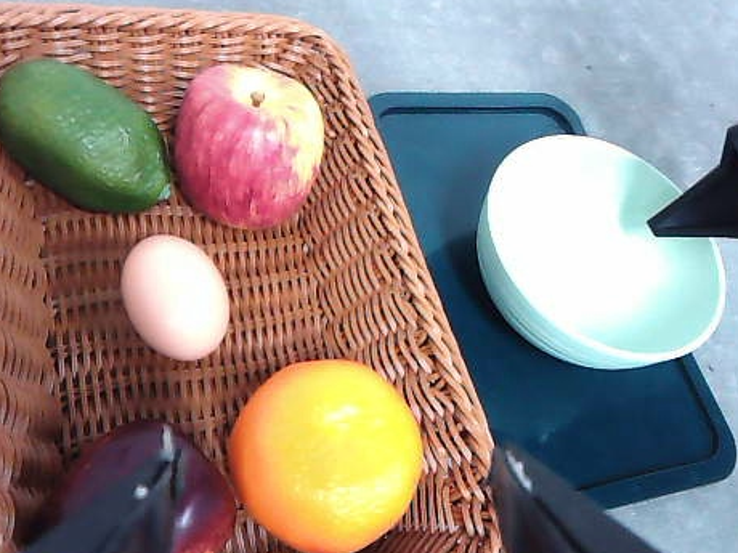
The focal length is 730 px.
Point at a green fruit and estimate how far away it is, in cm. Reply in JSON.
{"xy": [76, 133], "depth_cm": 31.8}
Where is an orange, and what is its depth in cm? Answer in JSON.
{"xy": [326, 448], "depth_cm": 27.4}
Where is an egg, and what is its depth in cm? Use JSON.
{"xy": [172, 286], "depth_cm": 30.9}
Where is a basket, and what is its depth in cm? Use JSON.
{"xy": [47, 366], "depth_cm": 31.1}
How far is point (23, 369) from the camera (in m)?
0.290
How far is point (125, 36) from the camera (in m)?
0.356
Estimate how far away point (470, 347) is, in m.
0.397
